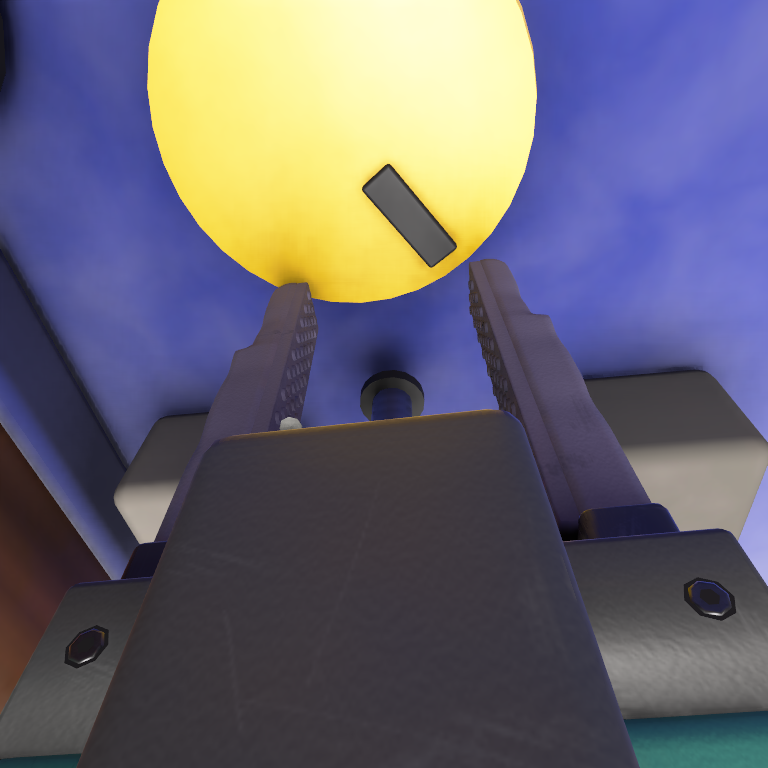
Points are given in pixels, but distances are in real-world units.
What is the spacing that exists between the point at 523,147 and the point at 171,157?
94 mm

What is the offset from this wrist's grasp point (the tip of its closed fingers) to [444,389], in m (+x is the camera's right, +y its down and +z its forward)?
(0.025, 0.030, 0.074)

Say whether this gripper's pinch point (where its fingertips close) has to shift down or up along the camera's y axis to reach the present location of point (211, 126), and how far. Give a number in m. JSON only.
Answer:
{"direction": "up", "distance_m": 0.039}

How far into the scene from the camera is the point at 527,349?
4.53 inches

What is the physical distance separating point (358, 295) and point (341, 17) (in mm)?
72

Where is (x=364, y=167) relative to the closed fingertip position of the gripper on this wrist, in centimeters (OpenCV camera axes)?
(-0.7, -3.0, -2.5)

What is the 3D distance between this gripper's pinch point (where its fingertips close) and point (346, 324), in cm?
5.9

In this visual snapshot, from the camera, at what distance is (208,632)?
3.5 cm

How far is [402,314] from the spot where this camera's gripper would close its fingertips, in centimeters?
5.3

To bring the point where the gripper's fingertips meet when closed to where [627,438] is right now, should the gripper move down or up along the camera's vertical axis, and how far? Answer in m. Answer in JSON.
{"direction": "down", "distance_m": 0.047}

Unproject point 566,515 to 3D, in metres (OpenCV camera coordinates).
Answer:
(0.027, 0.019, 0.079)

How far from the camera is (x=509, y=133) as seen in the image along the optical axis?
0.14 m

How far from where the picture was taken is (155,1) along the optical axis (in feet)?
0.53

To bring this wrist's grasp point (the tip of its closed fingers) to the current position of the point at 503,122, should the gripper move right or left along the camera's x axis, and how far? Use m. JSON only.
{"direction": "right", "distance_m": 0.028}

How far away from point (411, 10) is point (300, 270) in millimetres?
71

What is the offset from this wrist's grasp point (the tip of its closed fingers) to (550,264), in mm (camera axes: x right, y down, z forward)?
(61, -18, 38)

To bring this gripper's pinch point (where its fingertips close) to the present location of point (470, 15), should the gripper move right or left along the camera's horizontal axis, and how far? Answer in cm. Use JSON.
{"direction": "right", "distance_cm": 1.8}

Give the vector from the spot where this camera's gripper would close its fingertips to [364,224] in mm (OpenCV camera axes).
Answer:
(-8, -18, -16)

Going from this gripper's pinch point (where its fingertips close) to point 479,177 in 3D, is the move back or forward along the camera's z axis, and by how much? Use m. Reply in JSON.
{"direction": "back", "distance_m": 0.024}

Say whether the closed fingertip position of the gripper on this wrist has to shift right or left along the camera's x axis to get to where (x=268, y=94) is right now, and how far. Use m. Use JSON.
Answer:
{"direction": "left", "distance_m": 0.031}
